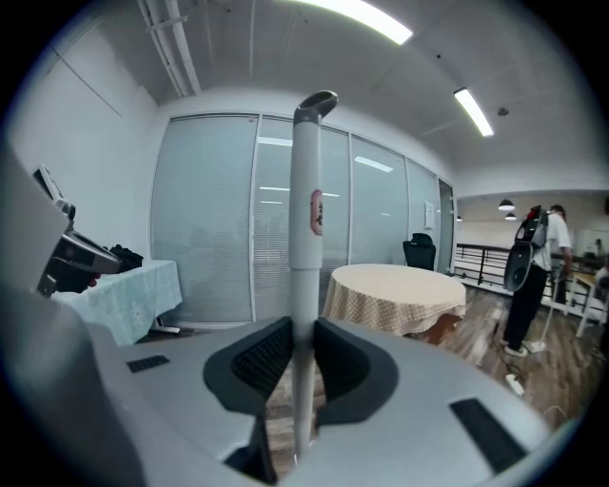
What distance separates pixel (422, 237) from the camera (metres)?
Answer: 1.44 m
What distance separates pixel (192, 314) from the camera (metres)?
Answer: 1.23 m
What distance separates pixel (341, 201) from the camera (metres)?
Answer: 1.56 m
What distance separates pixel (327, 137) from the camera (metres)?
Answer: 1.44 m
